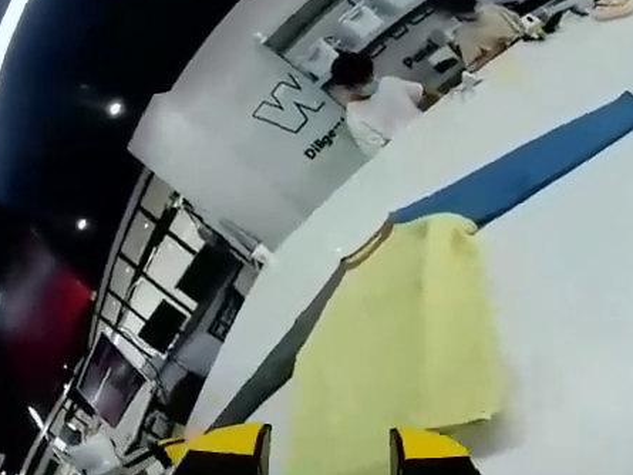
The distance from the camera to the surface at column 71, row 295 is 0.65 m.
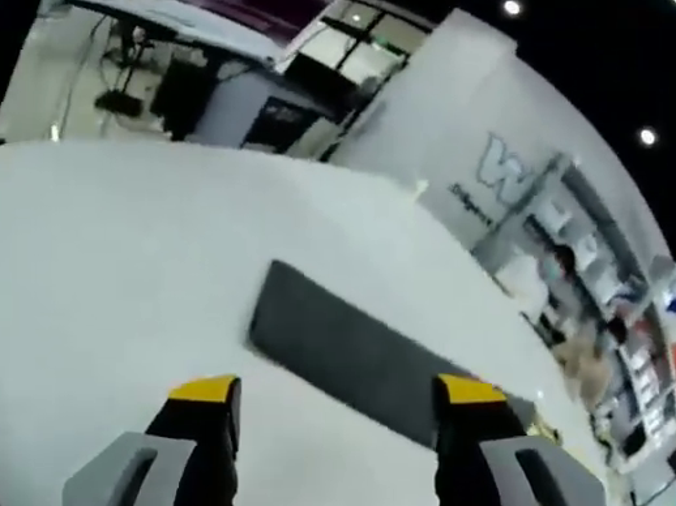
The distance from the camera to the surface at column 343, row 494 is 0.11 m.
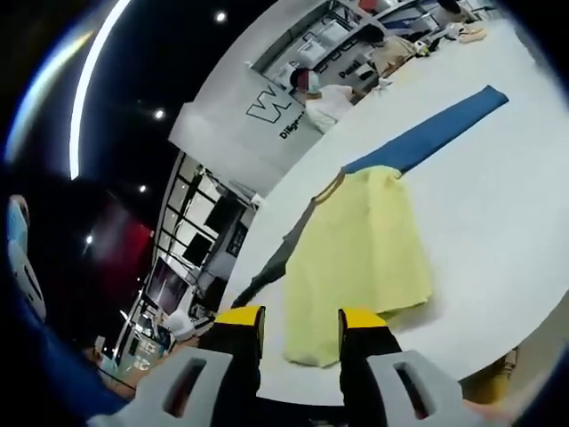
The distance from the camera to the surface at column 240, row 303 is 0.53 m.
